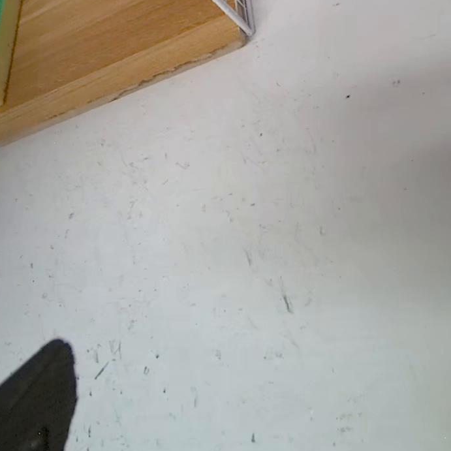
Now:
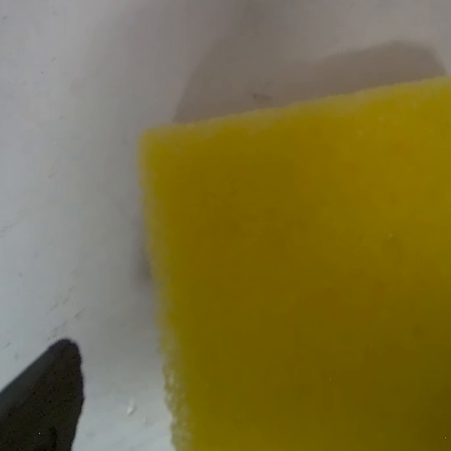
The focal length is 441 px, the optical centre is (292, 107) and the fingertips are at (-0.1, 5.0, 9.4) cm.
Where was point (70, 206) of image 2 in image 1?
[377, 347]
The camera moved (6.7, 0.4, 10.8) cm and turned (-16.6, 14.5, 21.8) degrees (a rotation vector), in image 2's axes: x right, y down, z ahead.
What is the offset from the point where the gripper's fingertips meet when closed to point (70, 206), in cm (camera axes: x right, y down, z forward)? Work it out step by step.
Same point in image 1: (377, 347)
Lens distortion: small
Corrected for the turn = (377, 347) rotated by (16.6, -14.5, -21.8) degrees = (314, 176)
Parallax in x = 314 − 70 = 244 px
Pixels from centre = 314 − 292 = 22 px
Depth = (focal length × move right − pixels from centre × move ahead) ÷ parallax = (441 × 6.7 − 22 × 10.8) ÷ 244 = (2954.7 − 237.6) ÷ 244 = 2717.1 ÷ 244 = 11.1 cm
Right of the camera ≈ -5.6 cm
Down from the camera ≈ 2.3 cm
From the fingertips = (right, down, depth) − fingertips = (-5.6, 2.3, 11.1) − (-0.1, 5.0, 9.4) = (-5.5, -2.7, 1.7) cm
Between the fingers? no
